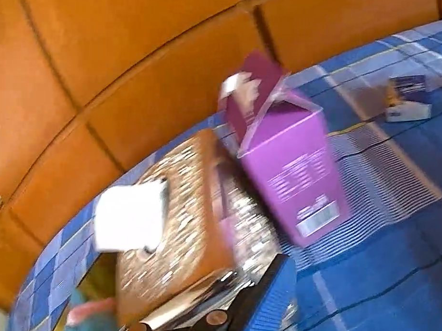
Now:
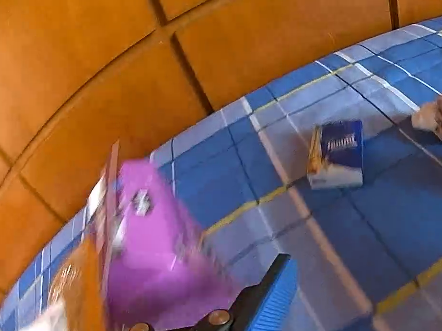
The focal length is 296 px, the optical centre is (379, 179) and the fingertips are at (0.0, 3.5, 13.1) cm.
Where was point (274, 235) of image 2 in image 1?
[359, 151]
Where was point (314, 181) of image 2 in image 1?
[391, 114]
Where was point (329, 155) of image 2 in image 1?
[404, 95]
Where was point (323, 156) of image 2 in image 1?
[399, 96]
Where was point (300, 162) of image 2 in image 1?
[376, 105]
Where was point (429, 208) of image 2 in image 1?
out of view
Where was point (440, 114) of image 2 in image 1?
out of view
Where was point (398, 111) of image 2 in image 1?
out of view
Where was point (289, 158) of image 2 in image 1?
[366, 103]
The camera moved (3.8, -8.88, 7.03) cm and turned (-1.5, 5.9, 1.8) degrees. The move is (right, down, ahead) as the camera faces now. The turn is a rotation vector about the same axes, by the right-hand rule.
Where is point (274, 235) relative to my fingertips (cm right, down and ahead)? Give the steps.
In image 1: (359, 151)
Lens distortion: small
Without the rotation = (359, 151) rotated by (1.5, -5.9, -1.8) degrees = (327, 144)
Disparity in y = 144 - 235 = -91 px
Pixels from centre = 144 - 179 = -35 px
Depth = (focal length * move down - pixels from centre * move ahead) / disparity = (296 * (-8.88) - (-35) * 7.03) / (-91) = (-2628.48 - (-246.05)) / (-91) = -2382.43 / (-91) = 26.2 cm
Right of the camera ~ -9.8 cm
Down from the camera ~ 5.2 cm
From the fingertips = (right, down, depth) - fingertips = (-9.8, 5.2, 26.2) - (0.0, 3.5, 13.1) = (-9.8, 1.7, 13.1) cm
Between the fingers? no
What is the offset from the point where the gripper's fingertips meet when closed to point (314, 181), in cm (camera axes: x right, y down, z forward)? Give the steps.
In image 1: (391, 114)
Lens distortion: small
Without the rotation = (391, 114) rotated by (1.5, -5.9, -1.8) degrees = (358, 106)
Disparity in y = 106 - 181 = -75 px
Pixels from centre = 106 - 179 = -73 px
Depth = (focal length * move down - pixels from centre * move ahead) / disparity = (296 * (-8.88) - (-73) * 7.03) / (-75) = (-2628.48 - (-513.19)) / (-75) = -2115.29 / (-75) = 28.2 cm
Right of the camera = (x - centre x) * depth / focal length = (314 - 379) * 28.2 / 296 = -6.2 cm
Down from the camera = (y - centre y) * depth / focal length = (181 - 179) * 28.2 / 296 = 0.2 cm
From the fingertips = (right, down, depth) - fingertips = (-6.2, 0.2, 28.2) - (0.0, 3.5, 13.1) = (-6.2, -3.3, 15.1) cm
Between the fingers? no
